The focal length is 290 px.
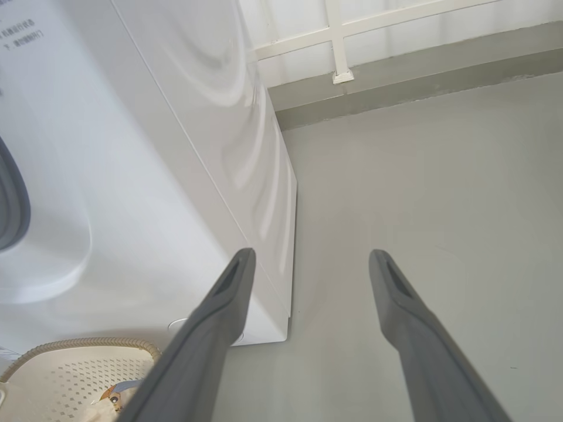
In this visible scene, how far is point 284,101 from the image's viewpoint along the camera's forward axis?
110.5 cm

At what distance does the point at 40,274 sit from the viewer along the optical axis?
38.5 centimetres

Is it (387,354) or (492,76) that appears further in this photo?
(492,76)

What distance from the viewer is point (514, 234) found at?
19.30 inches

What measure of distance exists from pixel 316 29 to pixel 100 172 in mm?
1014

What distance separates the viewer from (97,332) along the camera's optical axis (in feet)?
1.49

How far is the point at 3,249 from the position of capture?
36.2 centimetres

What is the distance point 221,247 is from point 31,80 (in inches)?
7.60

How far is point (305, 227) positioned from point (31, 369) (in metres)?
0.55

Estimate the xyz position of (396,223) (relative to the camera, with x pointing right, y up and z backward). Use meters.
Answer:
(0.246, -0.027, -0.599)

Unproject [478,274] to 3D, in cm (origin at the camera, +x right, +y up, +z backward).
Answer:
(33.8, -10.8, -45.7)

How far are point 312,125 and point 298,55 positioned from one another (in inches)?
11.11

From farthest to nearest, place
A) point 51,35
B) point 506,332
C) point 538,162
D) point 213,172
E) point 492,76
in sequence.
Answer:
point 492,76 > point 538,162 > point 506,332 > point 213,172 > point 51,35

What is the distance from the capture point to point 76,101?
21.1cm

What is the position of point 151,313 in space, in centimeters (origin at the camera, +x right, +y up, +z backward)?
(-18.2, -14.4, -40.5)

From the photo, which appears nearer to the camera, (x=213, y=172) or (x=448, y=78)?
(x=213, y=172)

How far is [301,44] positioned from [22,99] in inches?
38.61

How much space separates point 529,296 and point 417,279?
0.17m

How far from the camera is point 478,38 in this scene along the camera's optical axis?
102.7cm

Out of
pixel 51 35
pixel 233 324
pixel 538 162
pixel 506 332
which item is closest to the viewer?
pixel 233 324

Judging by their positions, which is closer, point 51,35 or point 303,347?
point 51,35

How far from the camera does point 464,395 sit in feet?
0.18

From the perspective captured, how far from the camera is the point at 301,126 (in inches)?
42.28
